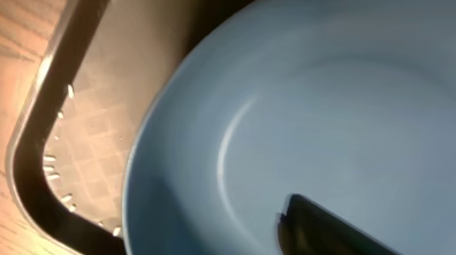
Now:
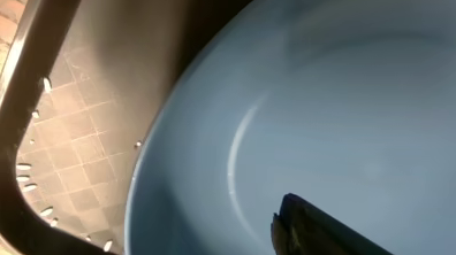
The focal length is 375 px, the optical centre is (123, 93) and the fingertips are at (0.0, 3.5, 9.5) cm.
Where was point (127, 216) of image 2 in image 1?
[124, 208]
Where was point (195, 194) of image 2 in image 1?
[188, 187]
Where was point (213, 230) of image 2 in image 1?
[206, 224]
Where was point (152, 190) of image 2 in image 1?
[147, 183]
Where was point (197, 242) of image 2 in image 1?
[193, 235]
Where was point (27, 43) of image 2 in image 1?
[55, 56]
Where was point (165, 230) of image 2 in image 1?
[162, 222]
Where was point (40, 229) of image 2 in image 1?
[61, 213]
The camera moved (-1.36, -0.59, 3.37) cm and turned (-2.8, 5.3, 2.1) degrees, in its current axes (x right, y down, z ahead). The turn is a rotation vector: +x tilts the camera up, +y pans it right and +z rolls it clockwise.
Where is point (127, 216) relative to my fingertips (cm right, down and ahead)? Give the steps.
Match in image 1: (124, 208)
Lens distortion: small
Corrected for the turn = (124, 208) rotated by (2.8, -5.3, -2.1) degrees = (93, 189)
Shift in x = 93 − 127 = -34 px
Pixels from centre = 93 − 123 = -30 px
Depth = (focal length × move right − pixels from centre × move ahead) / shift = (375 × (-1.36) − (-30) × 3.37) / (-34) = (-510 − (-101.1)) / (-34) = -408.9 / (-34) = 12.0 cm
Right of the camera = (x − centre x) × depth / focal length = (127 − 123) × 12.0 / 375 = 0.1 cm
Down from the camera = (y − centre y) × depth / focal length = (216 − 93) × 12.0 / 375 = 3.9 cm
From the fingertips = (right, down, depth) − fingertips = (0.1, 3.9, 12.0) − (0.0, 3.5, 9.5) = (0.1, 0.4, 2.5) cm
Between the fingers? no
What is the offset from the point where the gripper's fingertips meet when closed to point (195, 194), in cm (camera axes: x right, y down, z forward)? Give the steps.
Match in image 1: (188, 187)
Lens distortion: small
Corrected for the turn = (188, 187) rotated by (2.8, -5.3, -2.1) degrees = (155, 165)
Shift in x = 155 − 195 = -40 px
Pixels from centre = 155 − 123 = 32 px
Depth = (focal length × move right − pixels from centre × move ahead) / shift = (375 × (-1.36) − 32 × 3.37) / (-40) = (-510 − 107.84) / (-40) = -617.84 / (-40) = 15.4 cm
Right of the camera = (x − centre x) × depth / focal length = (195 − 123) × 15.4 / 375 = 3.0 cm
Down from the camera = (y − centre y) × depth / focal length = (194 − 93) × 15.4 / 375 = 4.1 cm
From the fingertips = (right, down, depth) − fingertips = (3.0, 4.1, 15.4) − (0.0, 3.5, 9.5) = (3.0, 0.6, 5.9) cm
Between the fingers? no
